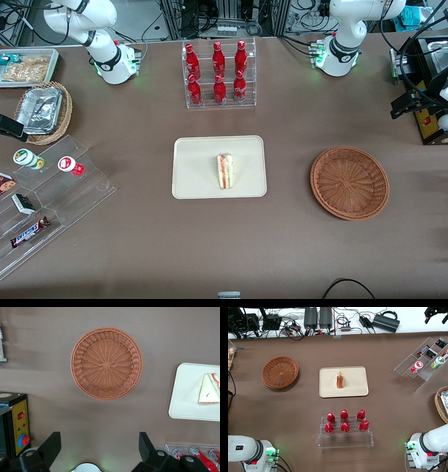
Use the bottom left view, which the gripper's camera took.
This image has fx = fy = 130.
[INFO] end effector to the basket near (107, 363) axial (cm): 44
